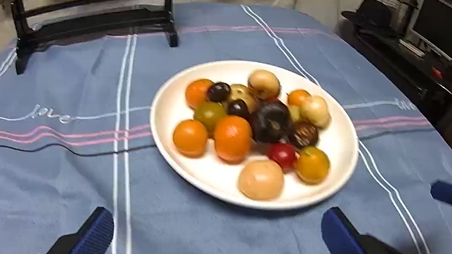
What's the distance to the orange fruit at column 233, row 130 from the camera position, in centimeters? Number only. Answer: 26.1
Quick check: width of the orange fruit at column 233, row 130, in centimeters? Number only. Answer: 3.9
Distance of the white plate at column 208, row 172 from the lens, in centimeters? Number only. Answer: 27.1
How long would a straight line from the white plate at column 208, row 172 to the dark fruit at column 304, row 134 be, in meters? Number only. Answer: 0.122
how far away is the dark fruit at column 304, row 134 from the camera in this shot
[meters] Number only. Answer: 0.296
